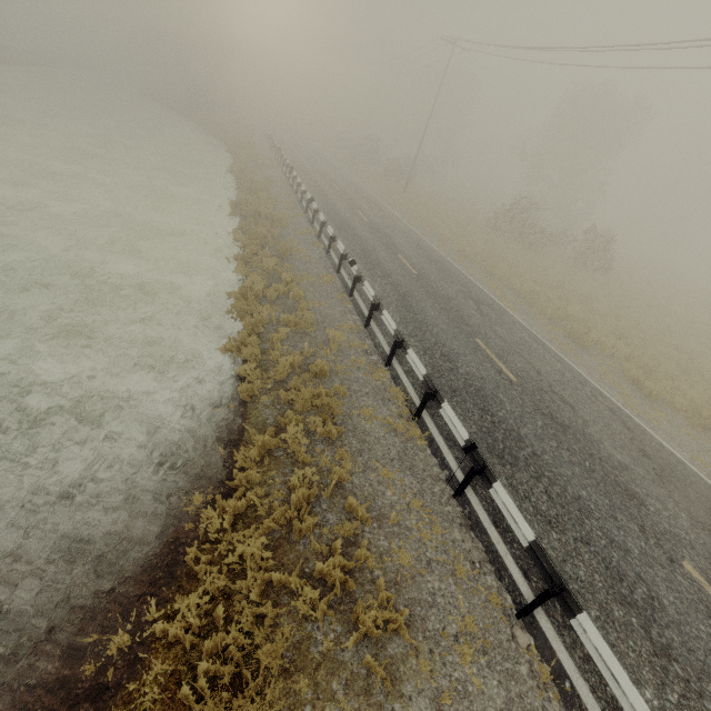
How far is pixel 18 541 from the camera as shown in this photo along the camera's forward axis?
4879mm

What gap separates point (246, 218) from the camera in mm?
17672

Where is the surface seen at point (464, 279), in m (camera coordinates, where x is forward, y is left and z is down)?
(17.55, -5.40, -3.76)

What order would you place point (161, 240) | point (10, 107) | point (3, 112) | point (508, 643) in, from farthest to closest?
point (10, 107) → point (3, 112) → point (161, 240) → point (508, 643)

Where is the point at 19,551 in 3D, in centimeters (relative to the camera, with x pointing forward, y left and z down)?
(479, 452, 264)

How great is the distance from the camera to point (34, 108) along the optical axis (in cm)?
2797

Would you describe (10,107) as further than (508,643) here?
Yes

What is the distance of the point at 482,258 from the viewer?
71.6ft

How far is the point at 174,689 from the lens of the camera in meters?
4.00

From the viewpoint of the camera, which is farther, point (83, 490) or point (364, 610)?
point (83, 490)

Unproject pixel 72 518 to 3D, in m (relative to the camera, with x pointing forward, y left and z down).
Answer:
(5.26, 4.18, 2.41)

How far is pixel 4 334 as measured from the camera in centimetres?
805

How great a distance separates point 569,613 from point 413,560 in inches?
85.8

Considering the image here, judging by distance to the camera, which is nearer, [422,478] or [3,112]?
[422,478]

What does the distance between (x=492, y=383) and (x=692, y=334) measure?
58.1ft

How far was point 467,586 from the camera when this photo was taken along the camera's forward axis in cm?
558

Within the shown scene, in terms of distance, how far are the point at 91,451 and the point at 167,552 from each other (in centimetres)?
250

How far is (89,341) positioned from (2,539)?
4.93m

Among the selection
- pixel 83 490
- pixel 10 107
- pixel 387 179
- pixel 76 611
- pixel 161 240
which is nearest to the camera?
pixel 76 611

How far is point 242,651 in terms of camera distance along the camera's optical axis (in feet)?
14.5

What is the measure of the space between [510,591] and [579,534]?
6.65ft
